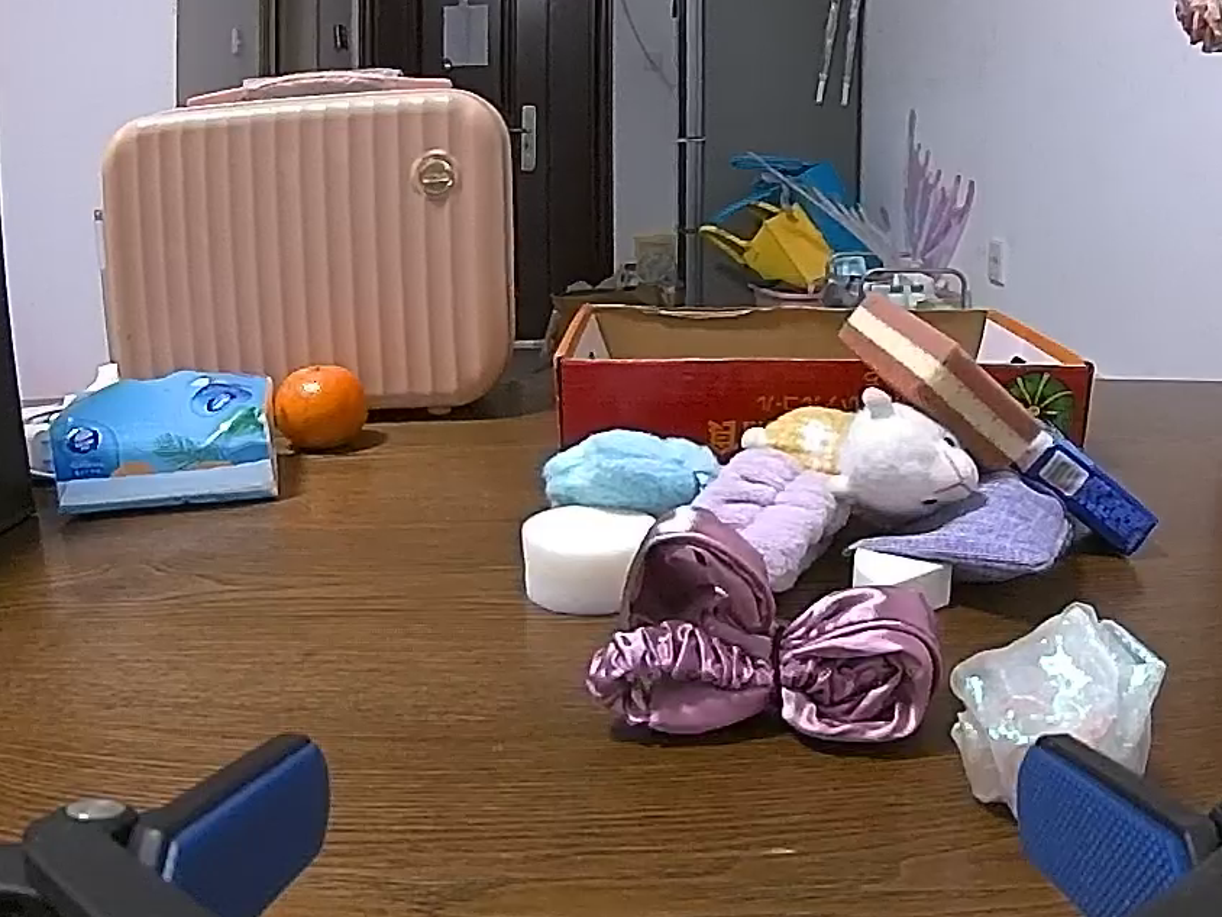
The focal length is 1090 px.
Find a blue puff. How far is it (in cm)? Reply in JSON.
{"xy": [623, 471], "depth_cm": 48.6}
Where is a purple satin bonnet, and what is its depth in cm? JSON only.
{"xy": [756, 652], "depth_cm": 36.2}
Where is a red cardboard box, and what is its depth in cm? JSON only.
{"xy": [682, 393], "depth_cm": 63.3}
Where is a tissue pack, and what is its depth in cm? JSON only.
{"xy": [168, 436], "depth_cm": 56.6}
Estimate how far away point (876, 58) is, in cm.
299.9
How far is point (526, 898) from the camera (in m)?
0.280
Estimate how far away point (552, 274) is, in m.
5.092
